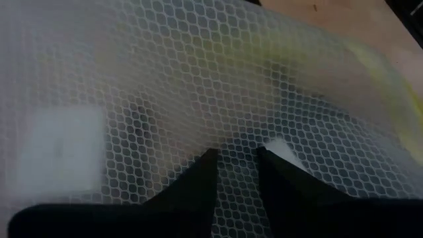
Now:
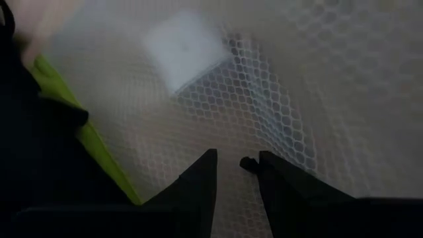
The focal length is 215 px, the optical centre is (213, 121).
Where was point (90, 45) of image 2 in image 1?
out of view
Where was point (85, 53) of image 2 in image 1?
out of view
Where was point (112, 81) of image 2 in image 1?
out of view
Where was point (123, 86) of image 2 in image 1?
out of view
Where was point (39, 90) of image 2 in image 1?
out of view
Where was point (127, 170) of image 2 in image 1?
out of view
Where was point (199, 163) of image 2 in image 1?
on the gripper
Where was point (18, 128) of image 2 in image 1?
out of view
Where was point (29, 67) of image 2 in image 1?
out of view
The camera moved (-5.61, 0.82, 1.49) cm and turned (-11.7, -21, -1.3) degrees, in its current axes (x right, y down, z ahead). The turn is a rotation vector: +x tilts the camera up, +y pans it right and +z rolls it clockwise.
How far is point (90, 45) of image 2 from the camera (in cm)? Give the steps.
Match in image 1: out of view, so can't triangulate
Depth by eye ≈ 17.4 cm
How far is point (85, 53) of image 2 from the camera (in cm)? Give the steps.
Match in image 1: out of view, so can't triangulate
Depth by eye ≈ 17.3 cm
